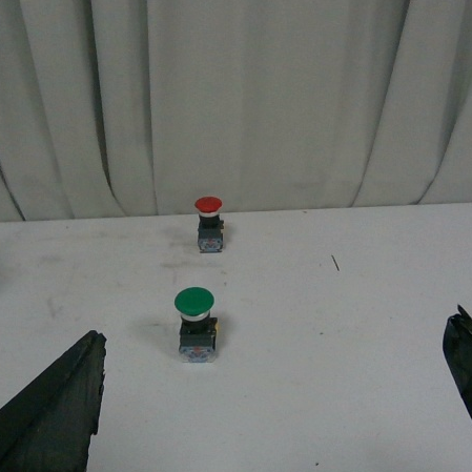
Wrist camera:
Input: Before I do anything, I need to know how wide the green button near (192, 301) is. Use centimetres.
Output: 3.6 centimetres.
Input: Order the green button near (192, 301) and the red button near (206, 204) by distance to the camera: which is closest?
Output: The green button.
